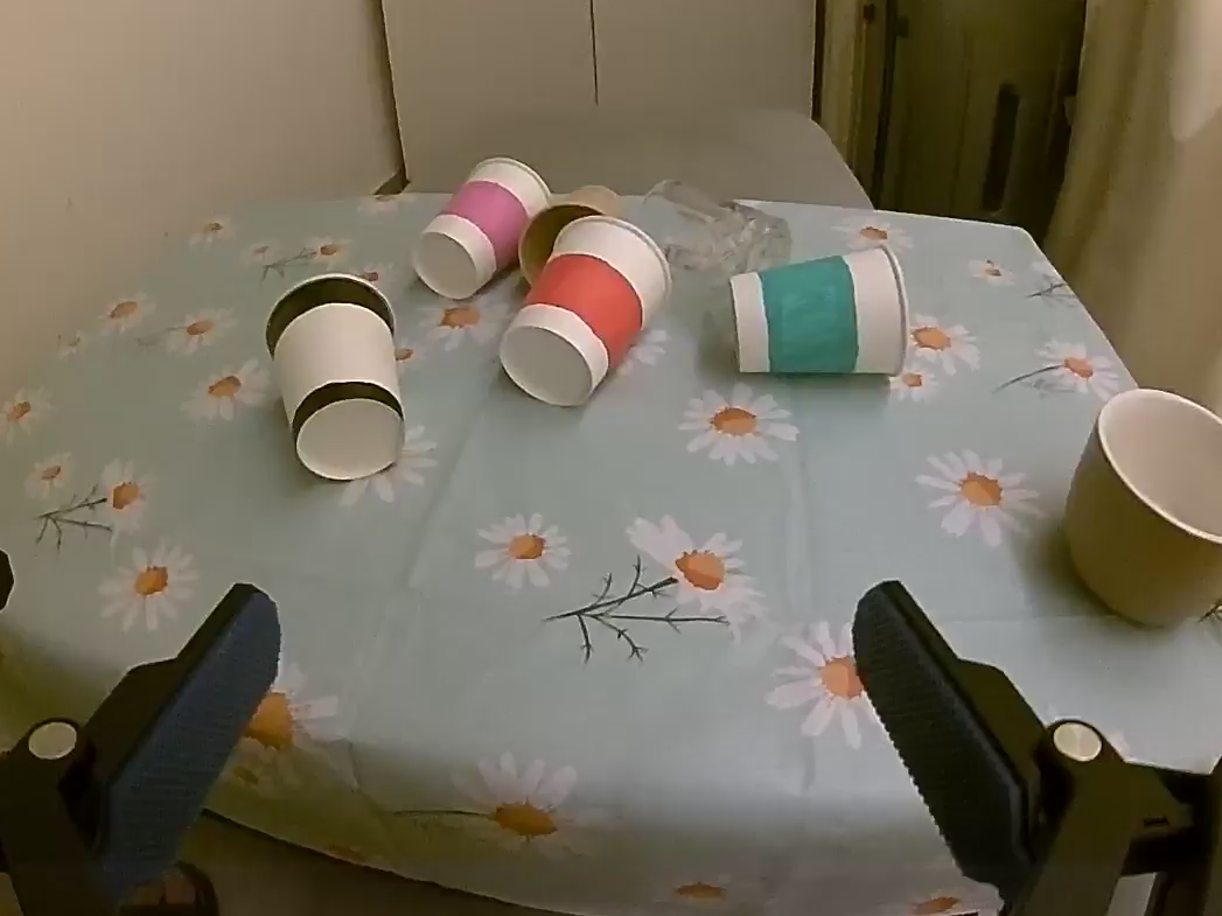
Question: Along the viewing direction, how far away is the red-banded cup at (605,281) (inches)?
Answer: 14.6 in

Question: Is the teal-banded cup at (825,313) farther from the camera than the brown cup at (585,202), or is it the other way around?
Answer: The brown cup

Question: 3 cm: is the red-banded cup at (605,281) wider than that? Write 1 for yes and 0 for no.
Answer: 1

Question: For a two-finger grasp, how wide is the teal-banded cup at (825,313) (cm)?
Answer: 6.0 cm

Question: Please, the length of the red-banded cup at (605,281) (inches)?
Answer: 4.4 in

